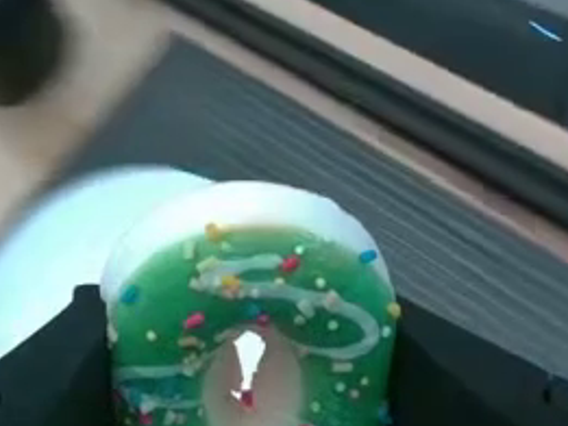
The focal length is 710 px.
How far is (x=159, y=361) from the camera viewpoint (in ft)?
0.289

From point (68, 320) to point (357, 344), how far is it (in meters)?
0.037

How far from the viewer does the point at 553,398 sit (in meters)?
0.075

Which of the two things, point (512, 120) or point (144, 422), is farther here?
point (512, 120)

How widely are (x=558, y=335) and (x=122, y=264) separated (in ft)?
0.924

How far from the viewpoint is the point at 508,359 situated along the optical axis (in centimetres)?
8.5

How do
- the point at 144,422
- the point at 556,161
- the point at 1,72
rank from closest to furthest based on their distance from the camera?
the point at 144,422, the point at 556,161, the point at 1,72

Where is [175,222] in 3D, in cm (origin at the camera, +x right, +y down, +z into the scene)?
(-1.4, 0.1, 8.8)

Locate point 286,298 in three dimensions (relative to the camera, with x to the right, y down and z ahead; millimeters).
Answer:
(0, 10, 87)

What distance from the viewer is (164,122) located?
0.410 metres

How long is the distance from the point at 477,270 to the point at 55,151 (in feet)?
0.818

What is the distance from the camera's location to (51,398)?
0.068 metres

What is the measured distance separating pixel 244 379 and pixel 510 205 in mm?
286

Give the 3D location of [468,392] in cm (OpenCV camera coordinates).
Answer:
(1.9, 1.9, 7.8)

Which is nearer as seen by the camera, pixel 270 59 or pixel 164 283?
pixel 164 283

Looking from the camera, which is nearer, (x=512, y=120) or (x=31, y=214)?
(x=512, y=120)

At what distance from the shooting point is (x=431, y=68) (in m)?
0.380

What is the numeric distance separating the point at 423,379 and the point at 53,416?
0.143 feet

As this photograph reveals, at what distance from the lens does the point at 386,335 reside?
0.094 m

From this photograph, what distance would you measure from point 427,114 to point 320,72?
0.064 metres

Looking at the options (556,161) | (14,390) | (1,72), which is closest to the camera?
(14,390)

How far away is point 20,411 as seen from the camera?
0.065 m

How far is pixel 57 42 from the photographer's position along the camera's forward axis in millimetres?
418
